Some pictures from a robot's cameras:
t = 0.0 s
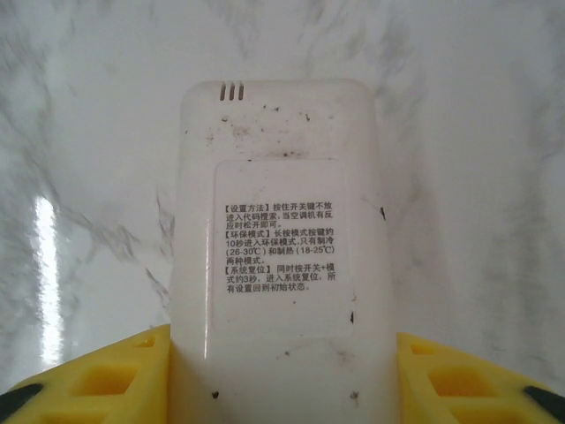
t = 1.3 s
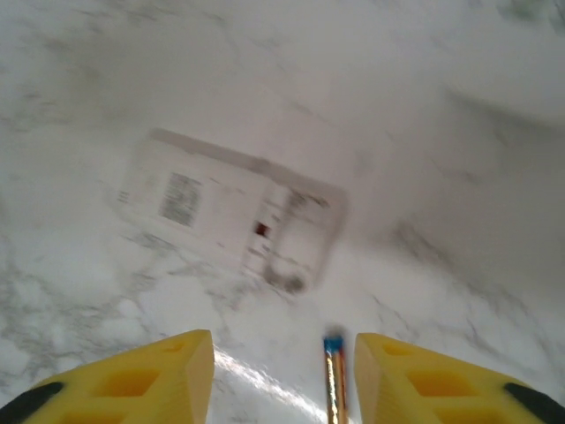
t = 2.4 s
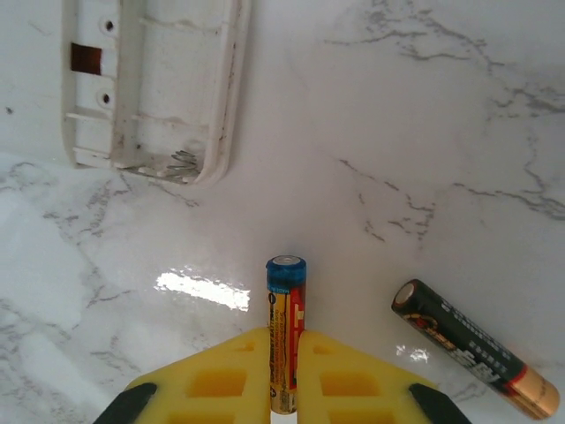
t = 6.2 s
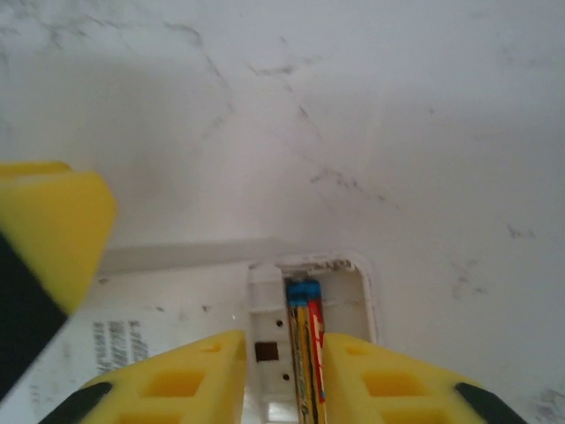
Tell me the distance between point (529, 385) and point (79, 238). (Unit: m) The straight-line distance between point (529, 385) and point (79, 238) is 0.128 m.
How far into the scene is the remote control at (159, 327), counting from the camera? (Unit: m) From the viewpoint of this photo, the remote control at (159, 327) is 0.129 m away.
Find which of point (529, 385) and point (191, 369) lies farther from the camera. From the camera's viewpoint, the farther of point (529, 385) and point (191, 369) is point (529, 385).
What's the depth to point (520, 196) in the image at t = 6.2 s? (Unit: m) The distance between the lens and point (520, 196) in the image at t = 6.2 s is 0.098 m.
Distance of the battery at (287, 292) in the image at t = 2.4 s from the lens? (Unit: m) Measured from the camera, the battery at (287, 292) in the image at t = 2.4 s is 0.085 m away.
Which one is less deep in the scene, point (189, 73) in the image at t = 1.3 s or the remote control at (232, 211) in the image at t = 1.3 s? The nearer to the camera, of point (189, 73) in the image at t = 1.3 s and the remote control at (232, 211) in the image at t = 1.3 s, is the remote control at (232, 211) in the image at t = 1.3 s.
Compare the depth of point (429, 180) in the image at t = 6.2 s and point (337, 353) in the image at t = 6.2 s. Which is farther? For point (429, 180) in the image at t = 6.2 s versus point (337, 353) in the image at t = 6.2 s, the deeper object is point (429, 180) in the image at t = 6.2 s.
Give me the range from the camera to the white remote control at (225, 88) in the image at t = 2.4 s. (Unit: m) The white remote control at (225, 88) in the image at t = 2.4 s appears at a camera distance of 0.089 m.
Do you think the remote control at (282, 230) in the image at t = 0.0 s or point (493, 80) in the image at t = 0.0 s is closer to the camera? Looking at the remote control at (282, 230) in the image at t = 0.0 s and point (493, 80) in the image at t = 0.0 s, the camera sits closer to the remote control at (282, 230) in the image at t = 0.0 s.
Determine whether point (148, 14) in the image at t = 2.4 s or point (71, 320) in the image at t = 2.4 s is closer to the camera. Between point (71, 320) in the image at t = 2.4 s and point (148, 14) in the image at t = 2.4 s, the nearer to the camera turns out to be point (148, 14) in the image at t = 2.4 s.
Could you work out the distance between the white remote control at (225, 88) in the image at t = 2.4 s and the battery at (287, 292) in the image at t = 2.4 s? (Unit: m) Between the white remote control at (225, 88) in the image at t = 2.4 s and the battery at (287, 292) in the image at t = 2.4 s, the distance is 0.054 m.
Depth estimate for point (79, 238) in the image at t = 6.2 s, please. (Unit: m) Point (79, 238) in the image at t = 6.2 s lies at roughly 0.088 m from the camera.
